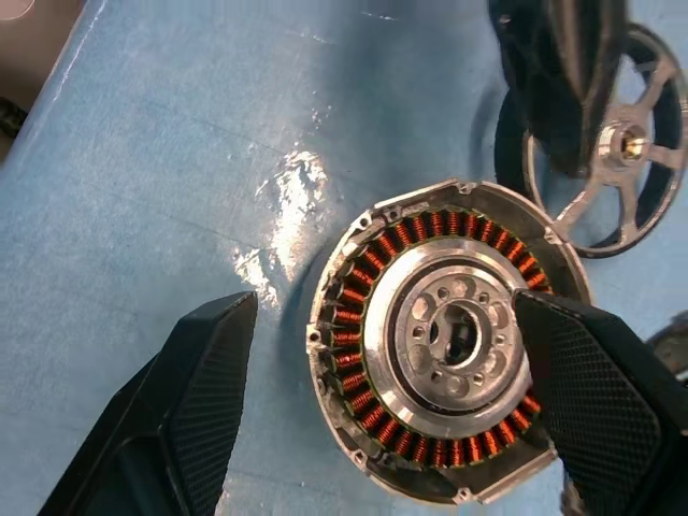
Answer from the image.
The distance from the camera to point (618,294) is 19.6 cm.
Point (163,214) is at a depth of 14.1 cm.
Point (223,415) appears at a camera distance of 7.9 cm.
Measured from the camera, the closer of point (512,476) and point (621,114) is point (512,476).
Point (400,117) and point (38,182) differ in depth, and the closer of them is point (38,182).
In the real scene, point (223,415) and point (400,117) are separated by 13.4 cm, point to point.
